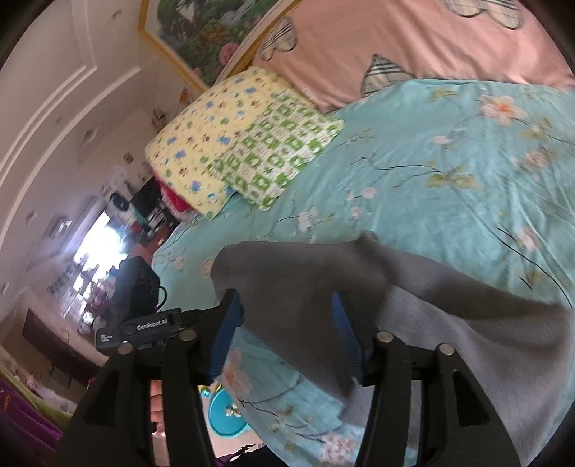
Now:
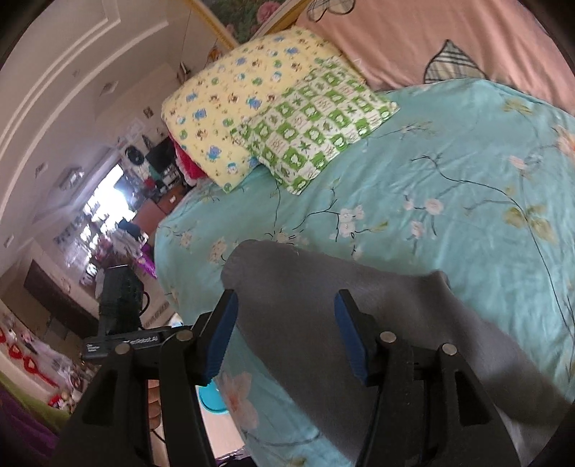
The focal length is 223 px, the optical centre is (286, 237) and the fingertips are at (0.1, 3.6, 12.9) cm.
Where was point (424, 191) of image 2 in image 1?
[362, 183]
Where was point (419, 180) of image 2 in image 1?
[357, 177]
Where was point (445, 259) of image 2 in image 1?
[378, 226]
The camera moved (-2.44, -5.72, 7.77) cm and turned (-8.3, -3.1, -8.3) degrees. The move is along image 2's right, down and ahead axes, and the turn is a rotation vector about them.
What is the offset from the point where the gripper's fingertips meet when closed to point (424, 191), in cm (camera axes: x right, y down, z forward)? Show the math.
In image 1: (362, 183)
Lens distortion: too large to triangulate
Estimated depth: about 24.8 cm
Right of the camera: about 18.3 cm
Down from the camera: about -6.1 cm
From the fingertips = (right, down, depth) - fingertips = (18.3, -6.1, 24.8) - (0.1, 3.6, 12.9) = (18.2, -9.7, 11.9) cm
Between the fingers? no
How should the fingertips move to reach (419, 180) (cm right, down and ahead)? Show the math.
In image 1: (357, 177)
Lens distortion: too large to triangulate
Estimated depth: about 26.4 cm
Right of the camera: about 18.5 cm
Down from the camera: about -8.0 cm
From the fingertips = (right, down, depth) - fingertips = (18.5, -8.0, 26.4) - (0.1, 3.6, 12.9) = (18.4, -11.6, 13.5) cm
Between the fingers? no
